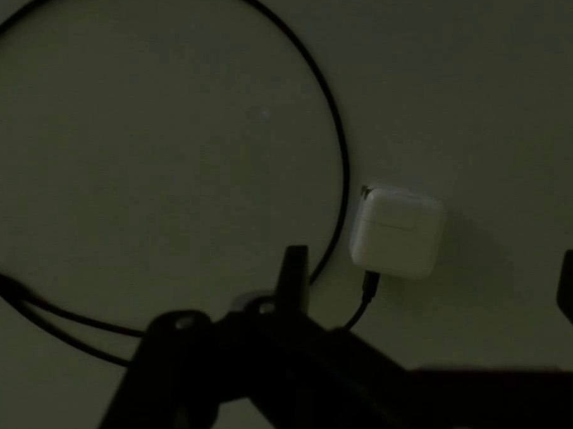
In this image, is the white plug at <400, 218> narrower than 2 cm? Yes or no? no
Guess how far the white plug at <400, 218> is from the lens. 24.6 cm
